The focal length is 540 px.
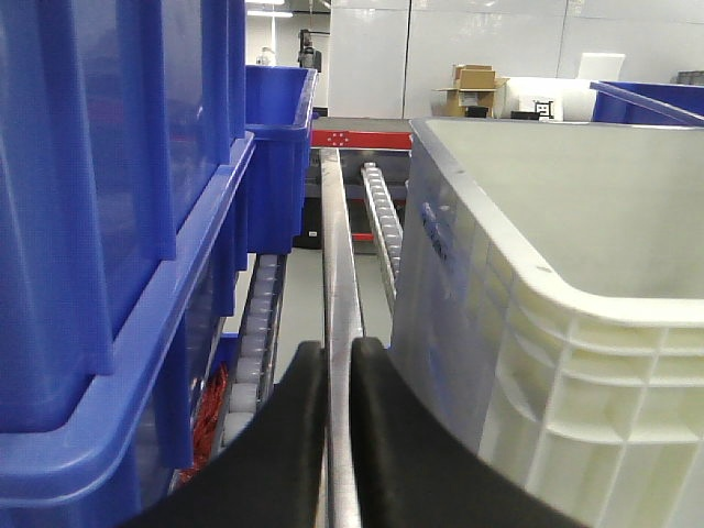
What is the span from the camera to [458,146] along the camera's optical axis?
419 mm

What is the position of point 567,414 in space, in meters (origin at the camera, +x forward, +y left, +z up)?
(0.181, -0.076, -0.058)

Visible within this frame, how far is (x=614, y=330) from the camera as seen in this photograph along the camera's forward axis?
0.166 metres

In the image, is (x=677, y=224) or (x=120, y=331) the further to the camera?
(x=677, y=224)

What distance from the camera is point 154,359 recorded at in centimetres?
23.1

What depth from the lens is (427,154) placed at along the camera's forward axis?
0.334m

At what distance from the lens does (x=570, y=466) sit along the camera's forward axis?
0.189 meters

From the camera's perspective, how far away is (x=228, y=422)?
1.429ft

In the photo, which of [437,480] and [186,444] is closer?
[437,480]

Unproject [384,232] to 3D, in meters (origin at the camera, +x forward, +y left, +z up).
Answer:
(0.785, -0.067, 0.011)

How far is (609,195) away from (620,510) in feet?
0.995

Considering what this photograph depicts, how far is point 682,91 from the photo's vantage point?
3.250ft

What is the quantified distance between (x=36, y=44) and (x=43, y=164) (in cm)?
3.5

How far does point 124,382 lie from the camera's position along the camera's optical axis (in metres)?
0.209

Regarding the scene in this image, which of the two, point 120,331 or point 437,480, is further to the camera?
point 120,331

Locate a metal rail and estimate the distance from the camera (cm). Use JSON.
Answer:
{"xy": [339, 242], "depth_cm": 66.1}

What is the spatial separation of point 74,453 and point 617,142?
0.419 meters
